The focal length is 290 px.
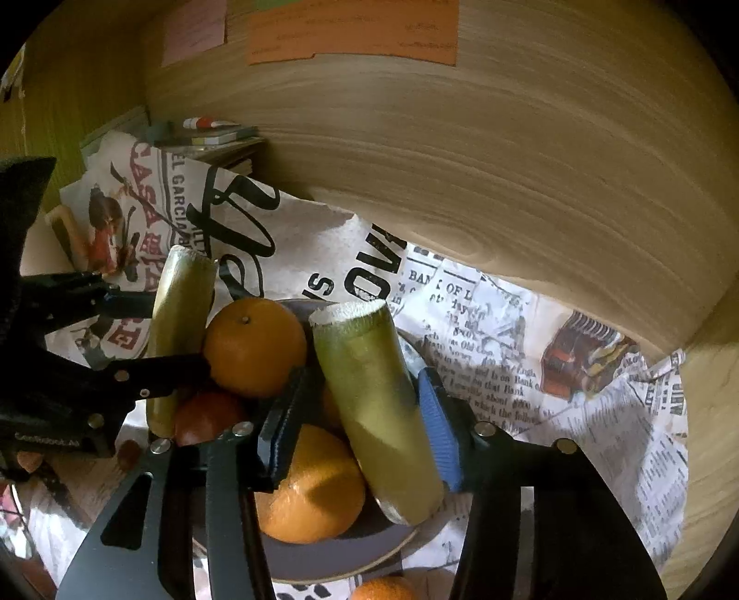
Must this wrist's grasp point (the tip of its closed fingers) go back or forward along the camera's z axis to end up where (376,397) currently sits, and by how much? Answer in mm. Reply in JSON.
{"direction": "back", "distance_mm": 23}

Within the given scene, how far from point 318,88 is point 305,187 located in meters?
0.107

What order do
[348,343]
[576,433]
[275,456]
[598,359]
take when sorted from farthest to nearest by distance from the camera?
[598,359], [576,433], [348,343], [275,456]

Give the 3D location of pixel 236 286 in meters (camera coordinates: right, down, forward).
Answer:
(-0.118, -0.018, 0.252)

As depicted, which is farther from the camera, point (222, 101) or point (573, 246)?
point (222, 101)

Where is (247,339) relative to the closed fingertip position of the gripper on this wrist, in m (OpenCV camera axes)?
(-0.065, -0.017, 0.020)

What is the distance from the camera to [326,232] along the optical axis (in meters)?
0.242

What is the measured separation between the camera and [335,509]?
0.329 feet

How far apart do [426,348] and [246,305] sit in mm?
145

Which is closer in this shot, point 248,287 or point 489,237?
point 489,237

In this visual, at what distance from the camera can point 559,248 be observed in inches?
7.49

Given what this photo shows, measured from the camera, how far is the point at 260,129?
24.6 cm

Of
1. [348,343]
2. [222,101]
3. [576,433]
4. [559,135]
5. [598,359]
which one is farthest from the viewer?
[222,101]

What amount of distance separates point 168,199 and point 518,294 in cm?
32.3

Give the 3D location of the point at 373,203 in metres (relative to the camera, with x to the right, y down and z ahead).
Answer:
(0.011, -0.095, 0.253)

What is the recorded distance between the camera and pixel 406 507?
0.349ft

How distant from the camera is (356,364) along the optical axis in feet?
0.350

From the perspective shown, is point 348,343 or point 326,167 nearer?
point 348,343

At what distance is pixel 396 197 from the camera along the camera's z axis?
0.238 metres

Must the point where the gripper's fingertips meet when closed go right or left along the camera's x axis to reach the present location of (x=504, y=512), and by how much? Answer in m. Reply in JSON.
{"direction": "right", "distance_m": 0.030}

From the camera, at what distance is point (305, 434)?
120 millimetres

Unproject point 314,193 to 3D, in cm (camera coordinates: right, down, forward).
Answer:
(-4.8, -11.5, 27.5)

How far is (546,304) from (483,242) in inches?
3.27

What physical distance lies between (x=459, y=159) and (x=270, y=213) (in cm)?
15.7

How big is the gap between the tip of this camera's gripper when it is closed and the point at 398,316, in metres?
0.132

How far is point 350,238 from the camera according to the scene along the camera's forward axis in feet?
0.794

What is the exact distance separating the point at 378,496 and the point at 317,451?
0.036 meters
